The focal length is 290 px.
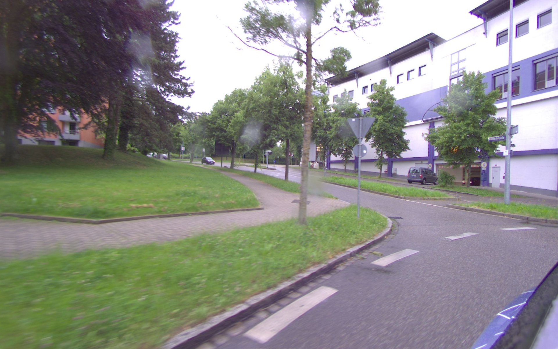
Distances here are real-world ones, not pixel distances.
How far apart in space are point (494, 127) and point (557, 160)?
7730 mm

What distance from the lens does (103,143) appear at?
23153 mm

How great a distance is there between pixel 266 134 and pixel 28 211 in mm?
17163

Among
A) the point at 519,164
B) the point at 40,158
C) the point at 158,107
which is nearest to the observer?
the point at 40,158

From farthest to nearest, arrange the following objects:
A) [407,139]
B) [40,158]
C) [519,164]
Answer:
[407,139] → [519,164] → [40,158]

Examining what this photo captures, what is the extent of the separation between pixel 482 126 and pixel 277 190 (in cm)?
2059

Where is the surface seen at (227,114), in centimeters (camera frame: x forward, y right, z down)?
(3909, -641, -743)

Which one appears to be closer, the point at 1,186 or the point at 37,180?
the point at 1,186

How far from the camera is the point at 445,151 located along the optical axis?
27.2 m

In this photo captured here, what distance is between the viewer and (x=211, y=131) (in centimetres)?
3802

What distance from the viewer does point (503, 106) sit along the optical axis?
2988 centimetres

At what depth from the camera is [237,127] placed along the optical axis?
29.5 meters

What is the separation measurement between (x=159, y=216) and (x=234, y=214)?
2067 millimetres

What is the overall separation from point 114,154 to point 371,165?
37.7m

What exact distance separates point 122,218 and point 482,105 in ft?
93.2

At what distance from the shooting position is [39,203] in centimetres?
648

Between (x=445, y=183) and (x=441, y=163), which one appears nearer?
(x=445, y=183)

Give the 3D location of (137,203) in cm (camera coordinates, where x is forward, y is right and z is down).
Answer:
(721, -344, 78)

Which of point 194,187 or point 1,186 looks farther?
point 194,187

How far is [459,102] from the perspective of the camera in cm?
2522

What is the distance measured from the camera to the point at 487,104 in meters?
25.5

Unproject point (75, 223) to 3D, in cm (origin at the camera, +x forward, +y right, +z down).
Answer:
(574, -397, 100)

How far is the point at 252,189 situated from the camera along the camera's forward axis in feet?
50.1
